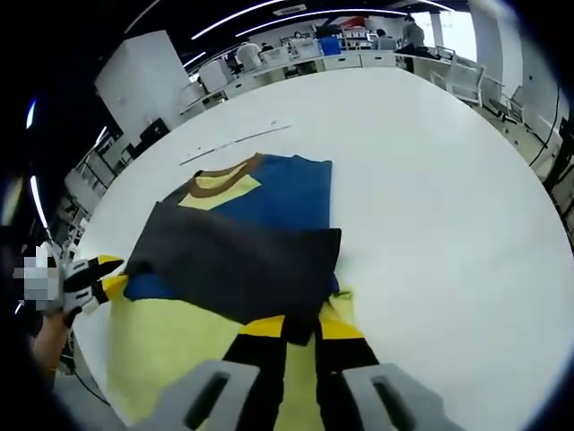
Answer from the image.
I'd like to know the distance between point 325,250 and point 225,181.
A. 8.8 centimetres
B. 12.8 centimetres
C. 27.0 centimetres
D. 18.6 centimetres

D

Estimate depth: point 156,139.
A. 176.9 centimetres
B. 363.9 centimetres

A

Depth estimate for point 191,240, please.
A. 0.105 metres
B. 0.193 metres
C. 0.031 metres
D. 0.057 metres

B

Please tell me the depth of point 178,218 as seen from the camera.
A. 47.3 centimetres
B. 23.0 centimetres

B

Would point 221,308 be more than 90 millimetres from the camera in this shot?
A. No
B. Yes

B

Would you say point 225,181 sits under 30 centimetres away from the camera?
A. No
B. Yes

B

